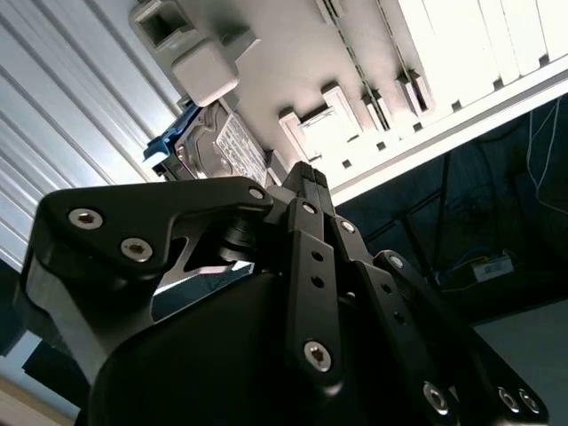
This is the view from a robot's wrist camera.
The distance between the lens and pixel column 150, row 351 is 0.06 metres.
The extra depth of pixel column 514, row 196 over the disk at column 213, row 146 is 1.04 metres.
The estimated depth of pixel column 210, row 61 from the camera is 0.19 metres.
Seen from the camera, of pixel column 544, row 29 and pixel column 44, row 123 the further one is pixel column 44, row 123.
